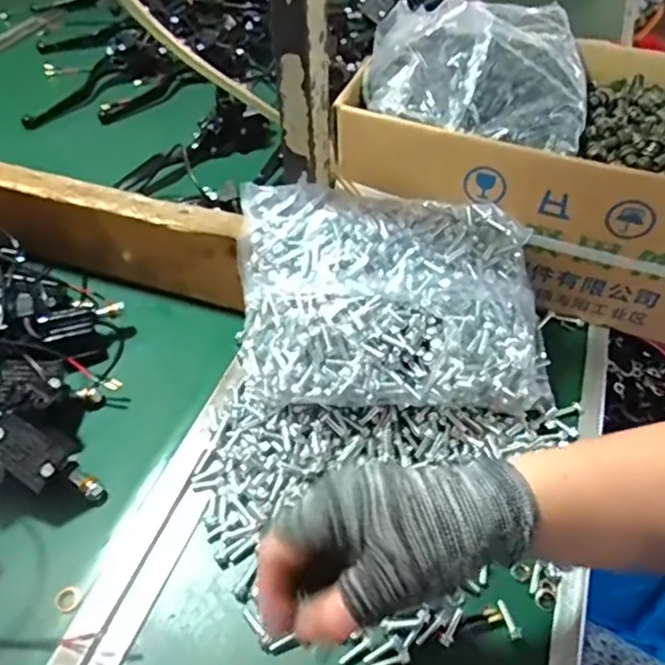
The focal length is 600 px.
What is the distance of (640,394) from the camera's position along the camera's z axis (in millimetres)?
692

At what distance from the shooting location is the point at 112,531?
1.421 ft

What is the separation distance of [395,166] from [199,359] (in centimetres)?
24.0

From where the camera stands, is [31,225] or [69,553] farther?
[31,225]

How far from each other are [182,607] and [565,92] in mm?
482

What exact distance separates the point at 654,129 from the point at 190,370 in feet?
1.47

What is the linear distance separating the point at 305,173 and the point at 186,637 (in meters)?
0.34

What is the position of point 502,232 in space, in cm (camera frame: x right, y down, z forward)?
(13.8, -8.1, 48.5)

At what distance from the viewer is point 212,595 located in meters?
0.40

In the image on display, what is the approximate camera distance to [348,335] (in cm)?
44.3

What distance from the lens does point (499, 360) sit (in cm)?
44.6

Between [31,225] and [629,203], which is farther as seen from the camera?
[31,225]

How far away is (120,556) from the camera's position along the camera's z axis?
16.50 inches

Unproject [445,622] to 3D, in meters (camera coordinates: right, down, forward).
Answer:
(0.073, 0.187, 0.380)

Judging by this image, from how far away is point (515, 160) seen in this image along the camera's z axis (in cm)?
46.9

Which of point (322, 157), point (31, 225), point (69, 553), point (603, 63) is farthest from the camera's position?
point (603, 63)

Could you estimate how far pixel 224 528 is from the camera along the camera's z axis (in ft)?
1.40

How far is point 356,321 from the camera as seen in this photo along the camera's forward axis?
1.475 feet

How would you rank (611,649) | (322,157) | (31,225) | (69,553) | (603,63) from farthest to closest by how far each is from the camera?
(603,63)
(31,225)
(611,649)
(322,157)
(69,553)

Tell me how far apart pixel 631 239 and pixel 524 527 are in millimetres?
301

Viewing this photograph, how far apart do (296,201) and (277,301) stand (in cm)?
8.4

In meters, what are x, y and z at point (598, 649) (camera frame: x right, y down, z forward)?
(0.238, 0.283, 0.523)

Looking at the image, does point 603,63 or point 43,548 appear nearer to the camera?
point 43,548
